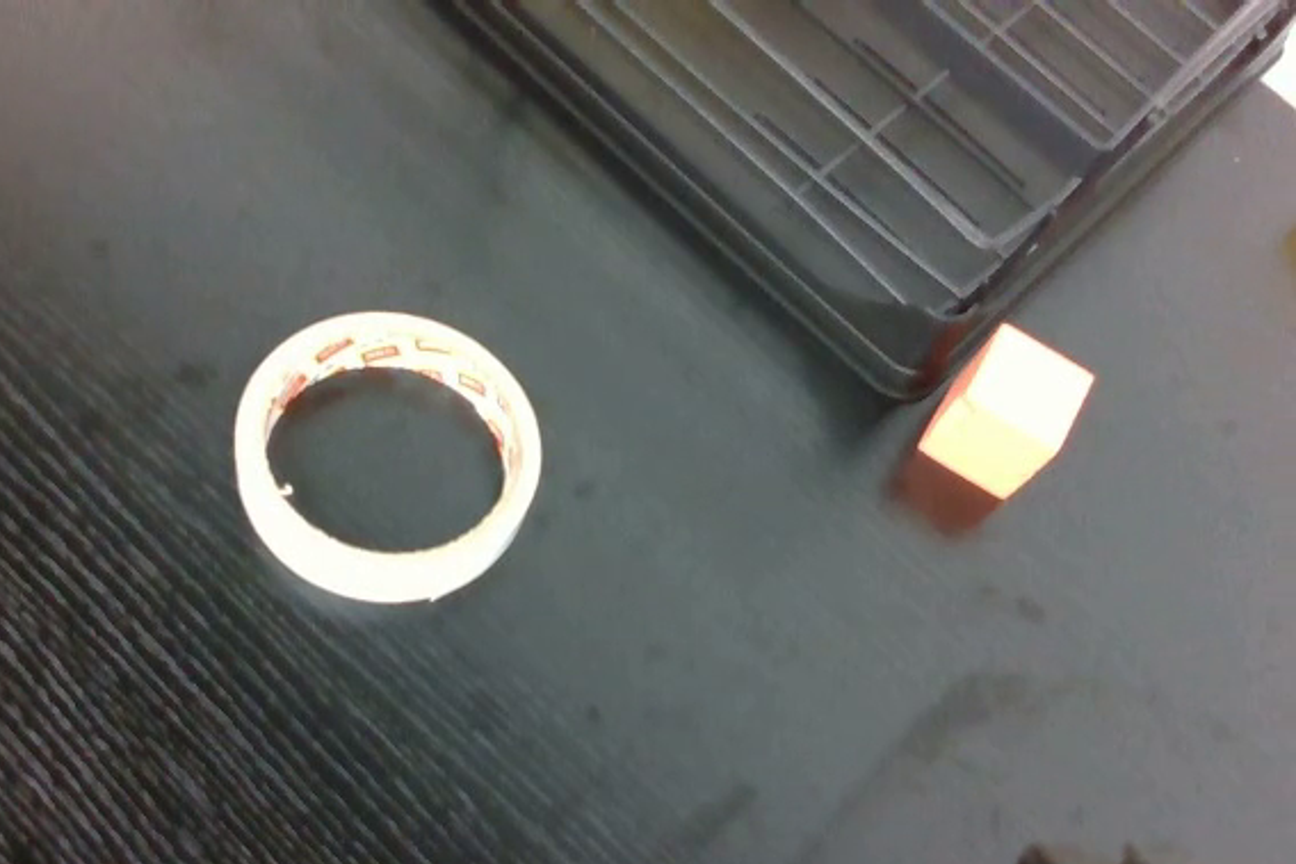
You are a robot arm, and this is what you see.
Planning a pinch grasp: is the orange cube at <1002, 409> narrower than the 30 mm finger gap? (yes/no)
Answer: No
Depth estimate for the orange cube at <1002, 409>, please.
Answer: It's 17.9 in away.
